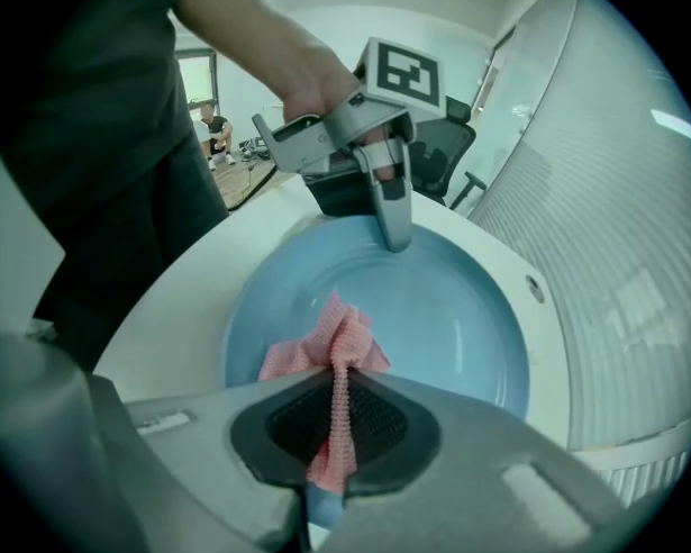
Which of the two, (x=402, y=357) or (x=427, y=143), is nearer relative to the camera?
(x=402, y=357)

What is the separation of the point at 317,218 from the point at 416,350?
18.1 cm

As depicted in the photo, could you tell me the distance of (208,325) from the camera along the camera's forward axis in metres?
0.114

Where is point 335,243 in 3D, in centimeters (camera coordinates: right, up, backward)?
(-0.9, 3.1, -15.5)

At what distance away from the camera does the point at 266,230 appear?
18.0cm

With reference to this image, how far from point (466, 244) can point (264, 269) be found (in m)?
0.300

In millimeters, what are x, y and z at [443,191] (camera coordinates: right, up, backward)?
(735, 640, -1100)

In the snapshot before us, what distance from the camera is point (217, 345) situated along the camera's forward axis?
108mm

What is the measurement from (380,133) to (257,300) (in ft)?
0.512

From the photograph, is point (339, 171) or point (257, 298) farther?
point (339, 171)

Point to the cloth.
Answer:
(336,356)

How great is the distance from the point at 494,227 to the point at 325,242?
34.86 inches

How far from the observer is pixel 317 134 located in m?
0.103

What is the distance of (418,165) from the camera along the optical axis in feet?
3.475

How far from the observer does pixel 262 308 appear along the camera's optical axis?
113 mm

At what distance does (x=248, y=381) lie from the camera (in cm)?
10.3

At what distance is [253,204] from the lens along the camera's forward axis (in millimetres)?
203
